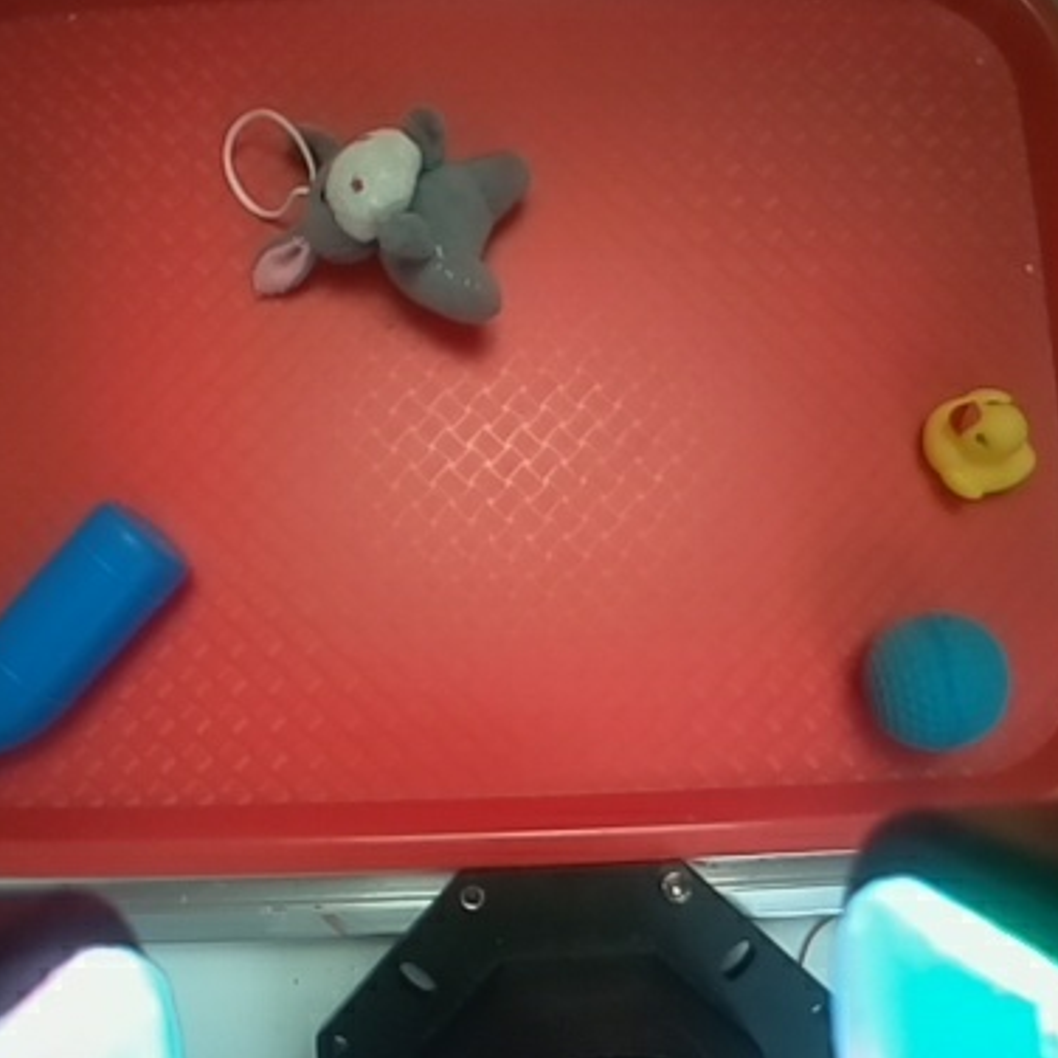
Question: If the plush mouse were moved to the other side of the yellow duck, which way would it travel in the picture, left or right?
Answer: right

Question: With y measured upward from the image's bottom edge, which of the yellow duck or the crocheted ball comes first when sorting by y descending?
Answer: the yellow duck

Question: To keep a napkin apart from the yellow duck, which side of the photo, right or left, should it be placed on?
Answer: left

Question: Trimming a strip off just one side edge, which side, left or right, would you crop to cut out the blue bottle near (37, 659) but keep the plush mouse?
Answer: left

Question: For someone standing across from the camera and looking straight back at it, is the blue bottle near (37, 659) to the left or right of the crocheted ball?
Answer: right

